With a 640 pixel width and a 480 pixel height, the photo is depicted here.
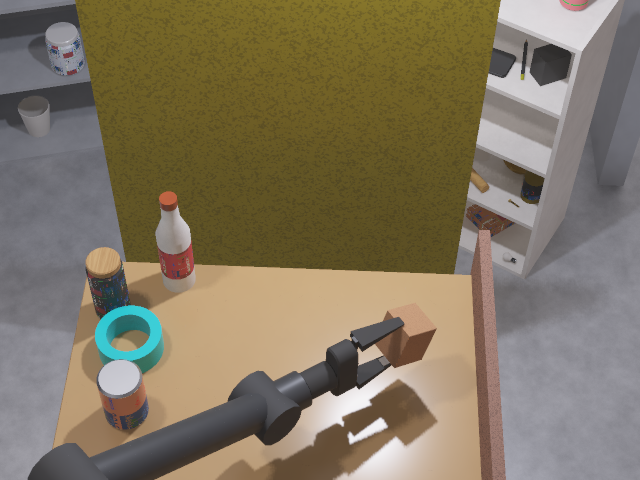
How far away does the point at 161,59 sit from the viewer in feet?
7.000

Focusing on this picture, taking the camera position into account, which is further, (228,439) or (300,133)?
(300,133)

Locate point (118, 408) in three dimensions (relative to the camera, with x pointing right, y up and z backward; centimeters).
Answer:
(-32.6, -27.3, -190.8)

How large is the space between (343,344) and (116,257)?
0.433 m

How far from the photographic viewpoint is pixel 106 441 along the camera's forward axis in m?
1.954

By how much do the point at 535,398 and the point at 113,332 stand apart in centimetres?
115.8

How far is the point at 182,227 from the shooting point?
2.027m

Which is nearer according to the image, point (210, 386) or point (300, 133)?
point (210, 386)

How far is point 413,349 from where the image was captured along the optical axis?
1.918 meters

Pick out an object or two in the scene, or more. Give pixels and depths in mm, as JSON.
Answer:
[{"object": "box", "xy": [407, 336], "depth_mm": 1884}]

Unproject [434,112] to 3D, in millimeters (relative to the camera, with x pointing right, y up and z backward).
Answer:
(215, 240, -2213)

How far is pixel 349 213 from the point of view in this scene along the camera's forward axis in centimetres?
245.8

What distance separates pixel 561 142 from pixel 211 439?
4.221 ft

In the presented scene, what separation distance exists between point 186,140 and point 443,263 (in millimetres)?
649

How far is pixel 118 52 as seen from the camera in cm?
212.4

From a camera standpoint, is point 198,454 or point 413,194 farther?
point 413,194

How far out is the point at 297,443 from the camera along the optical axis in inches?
77.01

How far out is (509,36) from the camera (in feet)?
8.865
